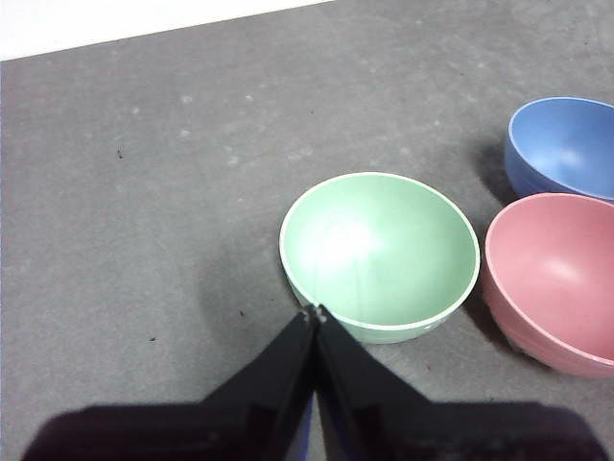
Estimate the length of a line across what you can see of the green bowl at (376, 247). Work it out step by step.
Real span ≈ 14.9 cm
Edge pixels: (295, 201), (460, 304)
Span in the image = √((460 - 295)² + (304 - 201)²) = 195 px
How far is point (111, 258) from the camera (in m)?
0.414
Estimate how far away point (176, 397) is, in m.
0.332
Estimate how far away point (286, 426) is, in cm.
8.2
